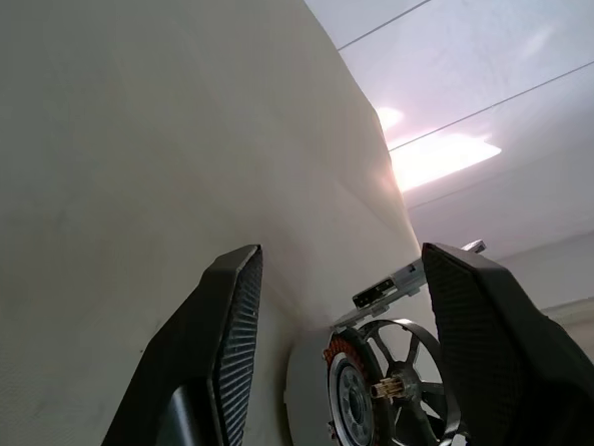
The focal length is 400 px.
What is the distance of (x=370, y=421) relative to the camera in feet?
0.698

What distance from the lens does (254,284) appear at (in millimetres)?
95

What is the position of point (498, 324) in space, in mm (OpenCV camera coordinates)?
(34, 17, 66)

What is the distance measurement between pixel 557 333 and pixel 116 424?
71 millimetres

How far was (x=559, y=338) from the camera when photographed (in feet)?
0.206

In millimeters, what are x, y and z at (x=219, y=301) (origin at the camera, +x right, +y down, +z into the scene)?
(-14, 14, 72)

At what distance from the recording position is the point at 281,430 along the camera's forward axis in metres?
0.207

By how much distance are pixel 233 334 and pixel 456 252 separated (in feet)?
0.179

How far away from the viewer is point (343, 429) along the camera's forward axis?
19.9 centimetres

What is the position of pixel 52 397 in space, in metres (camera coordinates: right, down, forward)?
(-0.072, 0.052, 0.115)

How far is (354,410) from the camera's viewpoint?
0.210 m

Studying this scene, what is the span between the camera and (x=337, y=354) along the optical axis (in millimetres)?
219

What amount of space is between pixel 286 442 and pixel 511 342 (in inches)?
7.04

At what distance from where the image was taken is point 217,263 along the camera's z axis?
0.086m

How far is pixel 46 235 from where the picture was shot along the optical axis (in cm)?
13.3

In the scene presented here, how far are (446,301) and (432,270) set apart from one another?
0.012 metres

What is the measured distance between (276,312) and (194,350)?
0.614 ft

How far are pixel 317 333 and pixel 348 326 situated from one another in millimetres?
19
